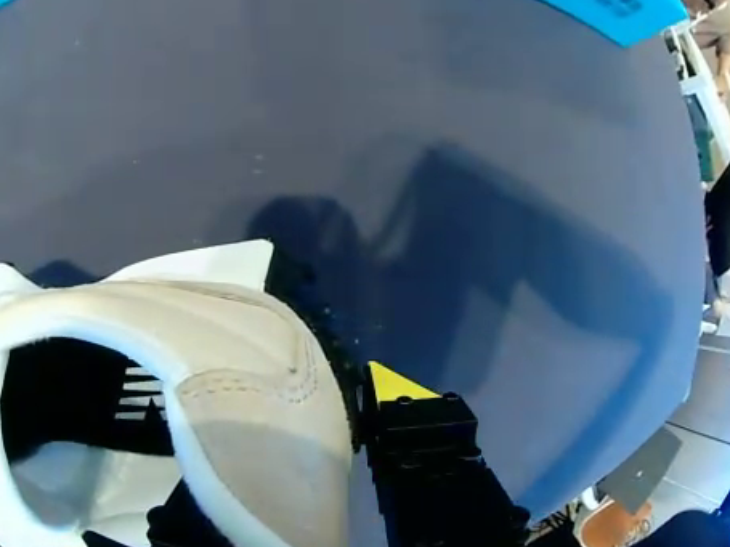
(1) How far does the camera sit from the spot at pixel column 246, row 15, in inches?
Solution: 7 inches
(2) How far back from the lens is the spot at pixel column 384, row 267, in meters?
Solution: 0.22 meters
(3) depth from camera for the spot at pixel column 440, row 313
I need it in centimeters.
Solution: 24 centimeters
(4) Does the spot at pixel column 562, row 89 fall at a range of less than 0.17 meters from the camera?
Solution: nope
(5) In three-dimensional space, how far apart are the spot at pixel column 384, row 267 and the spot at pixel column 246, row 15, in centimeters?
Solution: 21 centimeters
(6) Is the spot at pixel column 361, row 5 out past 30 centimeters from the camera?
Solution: nope
